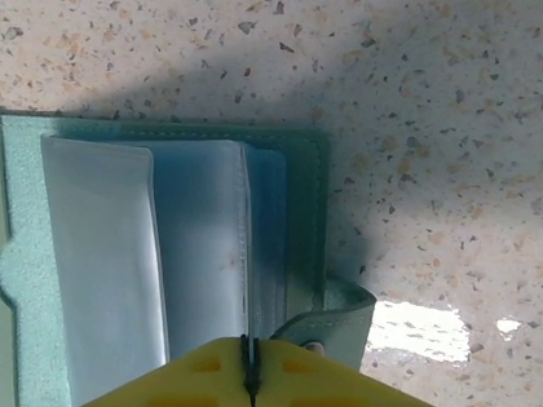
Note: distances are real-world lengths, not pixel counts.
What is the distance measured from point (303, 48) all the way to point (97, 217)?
7.1 centimetres

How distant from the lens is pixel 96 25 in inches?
5.46

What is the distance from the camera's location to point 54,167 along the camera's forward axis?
139mm

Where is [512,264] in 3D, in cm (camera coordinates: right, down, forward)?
(6.3, 1.6, 13.5)

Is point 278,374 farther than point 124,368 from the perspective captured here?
No

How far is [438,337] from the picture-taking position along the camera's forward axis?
14.4 cm

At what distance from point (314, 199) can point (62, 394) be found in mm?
115

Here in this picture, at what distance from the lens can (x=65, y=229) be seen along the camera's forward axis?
5.60 inches

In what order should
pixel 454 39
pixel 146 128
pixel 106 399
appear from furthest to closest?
pixel 146 128 > pixel 454 39 > pixel 106 399

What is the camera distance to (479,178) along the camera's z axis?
131 millimetres

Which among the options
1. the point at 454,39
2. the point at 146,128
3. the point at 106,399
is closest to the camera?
the point at 106,399

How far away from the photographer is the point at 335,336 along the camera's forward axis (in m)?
0.127

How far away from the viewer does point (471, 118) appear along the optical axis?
12.7 centimetres

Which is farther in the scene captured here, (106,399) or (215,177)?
(215,177)

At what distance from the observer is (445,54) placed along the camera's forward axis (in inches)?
4.91

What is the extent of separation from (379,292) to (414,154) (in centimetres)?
4.0

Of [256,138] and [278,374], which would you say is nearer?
[278,374]

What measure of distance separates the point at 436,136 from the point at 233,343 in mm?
76

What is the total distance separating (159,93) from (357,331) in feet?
0.274

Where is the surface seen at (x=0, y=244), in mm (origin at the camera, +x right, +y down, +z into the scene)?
(-90, 14, 164)

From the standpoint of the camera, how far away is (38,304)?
0.551 ft

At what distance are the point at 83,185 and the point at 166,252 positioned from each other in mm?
29

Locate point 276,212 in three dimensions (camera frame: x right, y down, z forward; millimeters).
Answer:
(1, 2, 135)
